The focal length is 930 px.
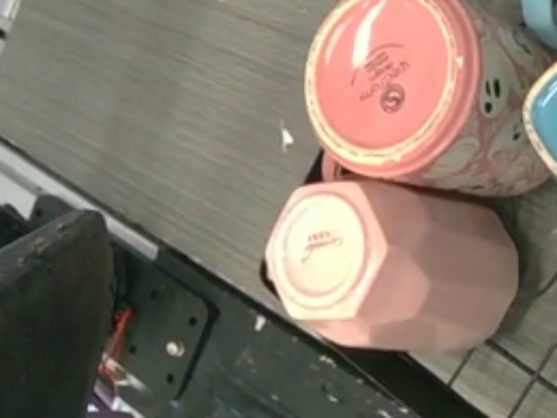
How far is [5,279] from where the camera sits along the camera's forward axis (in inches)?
4.65

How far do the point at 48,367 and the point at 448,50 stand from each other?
0.261 m

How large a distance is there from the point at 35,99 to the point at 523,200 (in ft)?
1.437

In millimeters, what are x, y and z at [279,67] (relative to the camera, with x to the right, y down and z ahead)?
(2, -92, 601)

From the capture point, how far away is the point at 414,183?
0.395 metres

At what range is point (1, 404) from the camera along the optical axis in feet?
0.377

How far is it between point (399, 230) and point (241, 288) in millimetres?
234

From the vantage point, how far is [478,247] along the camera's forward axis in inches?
16.56

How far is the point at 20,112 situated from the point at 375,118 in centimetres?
46.5

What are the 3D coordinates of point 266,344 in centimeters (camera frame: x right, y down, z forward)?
(-0.5, 8.1, 58.2)

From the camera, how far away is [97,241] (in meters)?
0.149

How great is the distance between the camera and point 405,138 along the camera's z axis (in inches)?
14.53

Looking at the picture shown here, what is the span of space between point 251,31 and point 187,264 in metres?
0.161

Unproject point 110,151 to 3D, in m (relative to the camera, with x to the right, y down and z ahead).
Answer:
(-0.120, -0.044, 0.696)

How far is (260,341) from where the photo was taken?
0.586 meters

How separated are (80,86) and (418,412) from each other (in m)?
0.388

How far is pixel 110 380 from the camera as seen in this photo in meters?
0.662

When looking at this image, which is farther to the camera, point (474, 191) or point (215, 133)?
point (215, 133)

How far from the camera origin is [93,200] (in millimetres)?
702
